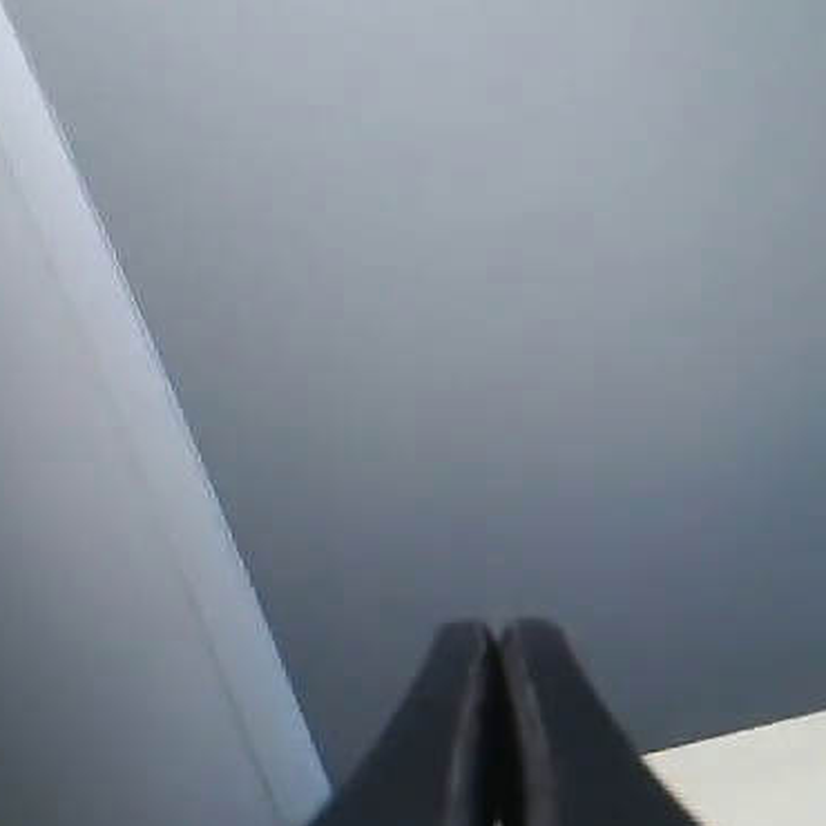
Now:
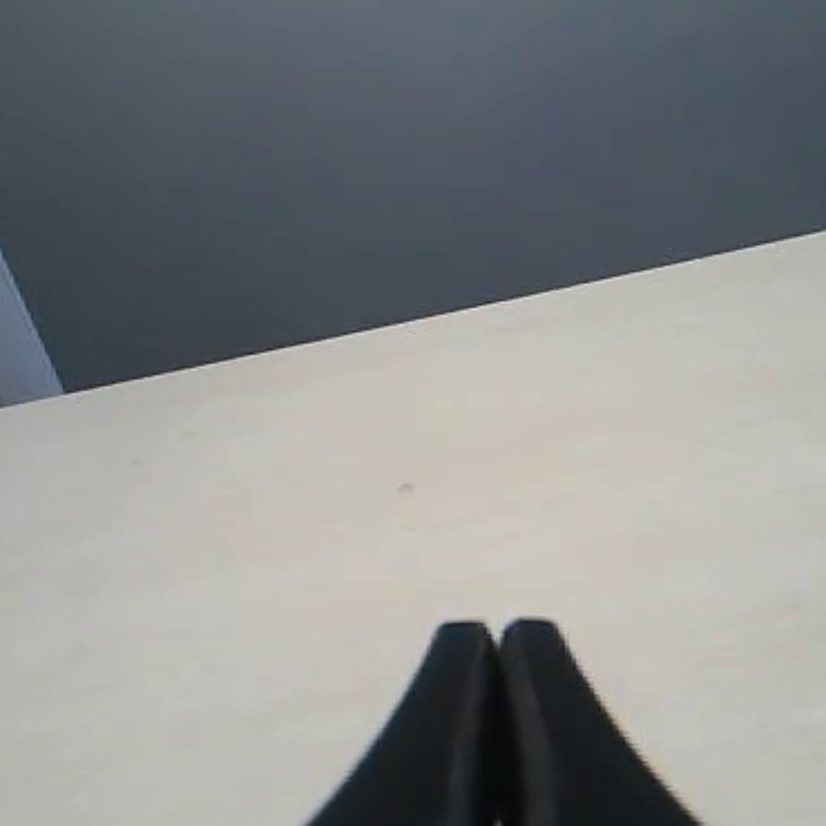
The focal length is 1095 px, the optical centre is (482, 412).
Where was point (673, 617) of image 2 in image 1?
out of view
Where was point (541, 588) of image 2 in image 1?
out of view
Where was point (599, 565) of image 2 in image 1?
out of view
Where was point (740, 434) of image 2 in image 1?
out of view
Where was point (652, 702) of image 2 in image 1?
out of view
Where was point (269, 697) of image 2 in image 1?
out of view
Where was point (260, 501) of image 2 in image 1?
out of view
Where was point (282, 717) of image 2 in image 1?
out of view
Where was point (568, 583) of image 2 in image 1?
out of view
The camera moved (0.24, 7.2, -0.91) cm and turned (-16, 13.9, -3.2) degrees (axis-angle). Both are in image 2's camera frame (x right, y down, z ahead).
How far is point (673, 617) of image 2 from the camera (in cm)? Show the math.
Match in image 1: out of view, so can't triangulate
Estimated depth: about 40.6 cm
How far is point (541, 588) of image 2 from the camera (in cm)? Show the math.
Match in image 1: out of view, so can't triangulate
Estimated depth: about 43.5 cm
